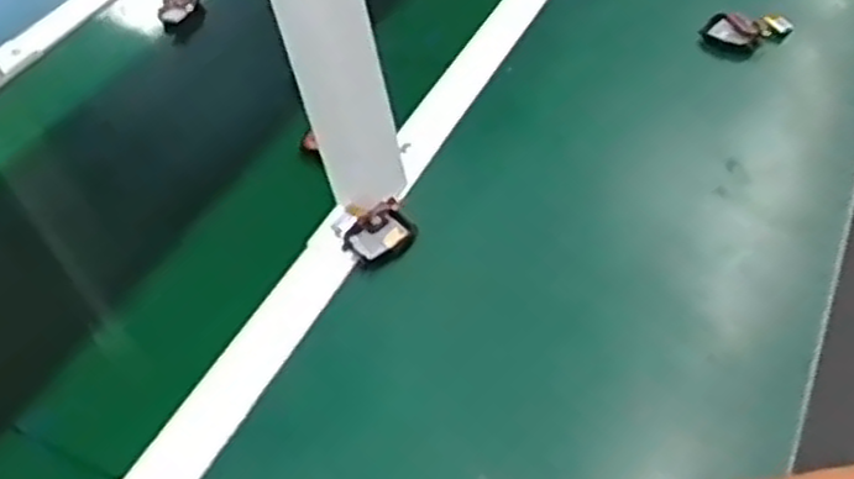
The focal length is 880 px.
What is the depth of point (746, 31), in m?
0.730
